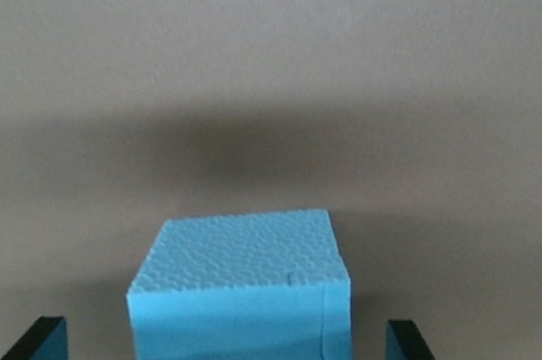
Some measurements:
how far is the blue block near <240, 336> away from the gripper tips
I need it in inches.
1.2
